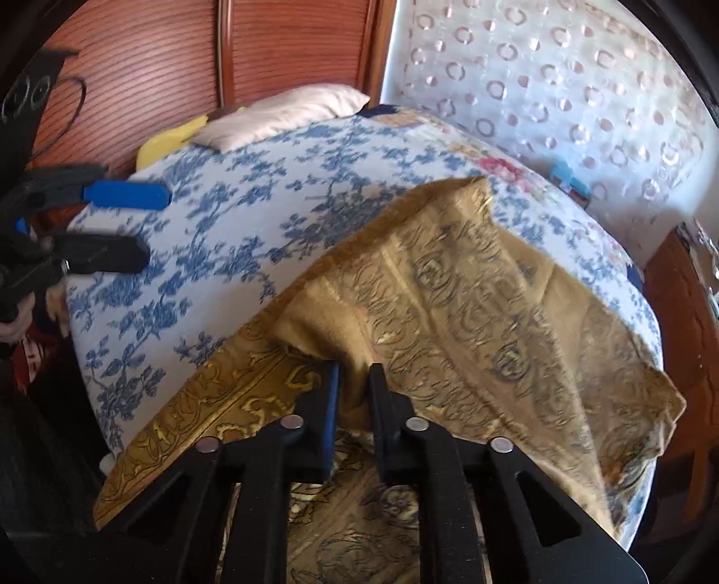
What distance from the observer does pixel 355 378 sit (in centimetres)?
11.0

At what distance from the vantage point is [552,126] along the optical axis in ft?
3.862

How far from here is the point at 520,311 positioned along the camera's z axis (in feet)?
0.476

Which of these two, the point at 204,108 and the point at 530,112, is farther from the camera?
the point at 530,112

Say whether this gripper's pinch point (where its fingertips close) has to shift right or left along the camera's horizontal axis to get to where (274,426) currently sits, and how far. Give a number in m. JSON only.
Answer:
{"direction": "left", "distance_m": 0.024}

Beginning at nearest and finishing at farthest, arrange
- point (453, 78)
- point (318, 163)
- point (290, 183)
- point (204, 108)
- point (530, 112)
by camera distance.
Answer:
point (290, 183)
point (318, 163)
point (204, 108)
point (530, 112)
point (453, 78)

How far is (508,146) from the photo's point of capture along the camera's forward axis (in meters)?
1.490

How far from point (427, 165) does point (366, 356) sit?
27.3 centimetres

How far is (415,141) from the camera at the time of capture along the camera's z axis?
0.343 meters

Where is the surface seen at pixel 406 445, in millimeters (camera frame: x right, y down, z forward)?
(16, 43, 71)

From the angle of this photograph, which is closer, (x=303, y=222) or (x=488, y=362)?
(x=488, y=362)

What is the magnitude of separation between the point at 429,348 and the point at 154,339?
16.6cm

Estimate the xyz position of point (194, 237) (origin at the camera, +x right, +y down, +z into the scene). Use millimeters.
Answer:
(-128, -49, 196)

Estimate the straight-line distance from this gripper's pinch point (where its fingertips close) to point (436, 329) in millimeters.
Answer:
49

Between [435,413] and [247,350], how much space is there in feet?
0.313

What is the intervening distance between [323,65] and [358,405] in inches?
47.27

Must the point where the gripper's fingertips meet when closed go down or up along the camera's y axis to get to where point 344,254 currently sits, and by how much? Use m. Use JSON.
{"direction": "up", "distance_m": 0.062}

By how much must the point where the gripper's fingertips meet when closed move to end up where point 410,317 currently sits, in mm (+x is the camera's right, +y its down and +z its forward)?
(29, -26, 13)

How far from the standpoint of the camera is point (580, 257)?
0.780ft

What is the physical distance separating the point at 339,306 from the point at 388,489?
0.280 ft

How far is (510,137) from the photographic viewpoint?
1442 mm

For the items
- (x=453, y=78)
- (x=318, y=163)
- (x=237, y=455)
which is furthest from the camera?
(x=453, y=78)

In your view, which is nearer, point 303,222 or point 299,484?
point 299,484

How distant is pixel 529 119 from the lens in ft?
4.128

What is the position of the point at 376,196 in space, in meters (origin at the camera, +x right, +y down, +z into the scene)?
(0.023, -0.095, 0.245)

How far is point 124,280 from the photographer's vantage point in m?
0.166

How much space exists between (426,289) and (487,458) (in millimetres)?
102
